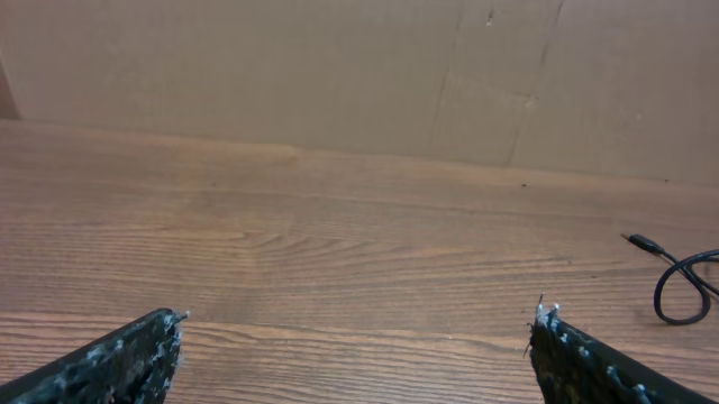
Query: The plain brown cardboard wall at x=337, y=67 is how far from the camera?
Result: 560 millimetres
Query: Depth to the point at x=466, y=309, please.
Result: 335 millimetres
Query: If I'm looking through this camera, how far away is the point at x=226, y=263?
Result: 352 millimetres
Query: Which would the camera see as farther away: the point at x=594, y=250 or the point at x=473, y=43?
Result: the point at x=473, y=43
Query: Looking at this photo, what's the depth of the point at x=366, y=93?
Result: 580 millimetres
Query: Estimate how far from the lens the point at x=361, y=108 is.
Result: 592 millimetres
